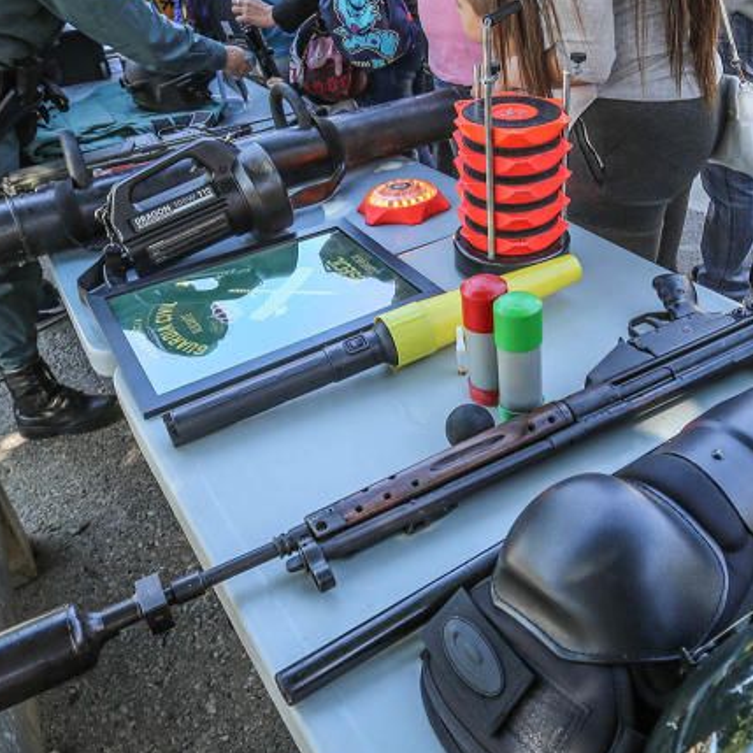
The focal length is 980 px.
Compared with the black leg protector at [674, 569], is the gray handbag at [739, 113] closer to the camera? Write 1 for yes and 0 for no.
0
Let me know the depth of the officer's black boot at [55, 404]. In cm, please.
The z-distance from the camera to the officer's black boot at [55, 404] is 204.4 cm.
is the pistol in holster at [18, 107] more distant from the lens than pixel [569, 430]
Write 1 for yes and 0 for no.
1
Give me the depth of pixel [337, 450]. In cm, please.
From the viewpoint of this photo, pixel [337, 450] is 104.9 cm away.
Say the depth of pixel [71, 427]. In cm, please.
In this image, the depth of pixel [71, 427] is roughly 205.6 cm.
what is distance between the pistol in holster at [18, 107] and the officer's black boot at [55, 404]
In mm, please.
The straight-line distance between the pistol in holster at [18, 107] and the officer's black boot at [55, 404] is 619 mm.
